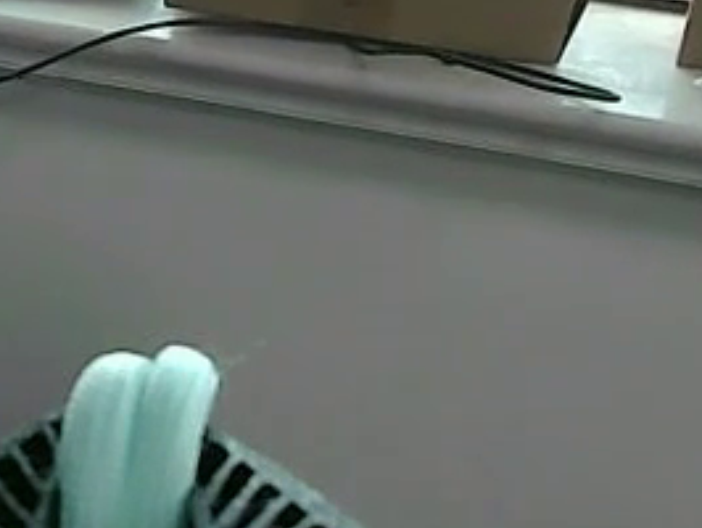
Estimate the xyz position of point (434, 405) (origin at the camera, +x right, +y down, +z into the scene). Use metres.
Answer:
(0.041, 0.070, 0.612)

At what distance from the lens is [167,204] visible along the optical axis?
584 mm

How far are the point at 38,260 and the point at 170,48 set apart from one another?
0.503 ft

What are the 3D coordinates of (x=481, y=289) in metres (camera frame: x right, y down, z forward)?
(0.060, 0.012, 0.574)

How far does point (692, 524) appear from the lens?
0.612m

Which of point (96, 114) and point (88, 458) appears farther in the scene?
point (96, 114)

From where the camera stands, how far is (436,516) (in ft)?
2.114

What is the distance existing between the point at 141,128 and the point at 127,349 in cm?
13.4

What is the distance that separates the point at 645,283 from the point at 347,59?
0.165 metres

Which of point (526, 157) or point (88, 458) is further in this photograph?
point (526, 157)

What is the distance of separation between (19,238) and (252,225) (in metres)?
0.130

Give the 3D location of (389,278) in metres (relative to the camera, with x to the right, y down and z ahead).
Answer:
(0.018, 0.007, 0.581)

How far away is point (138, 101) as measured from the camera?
1.825 ft

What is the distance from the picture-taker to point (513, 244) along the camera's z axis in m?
0.559

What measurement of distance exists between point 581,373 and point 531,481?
0.069 m

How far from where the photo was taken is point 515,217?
1.812 feet

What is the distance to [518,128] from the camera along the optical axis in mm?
524

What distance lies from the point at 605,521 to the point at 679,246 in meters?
0.155

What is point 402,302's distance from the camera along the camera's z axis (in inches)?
23.07

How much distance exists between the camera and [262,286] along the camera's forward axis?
0.598m
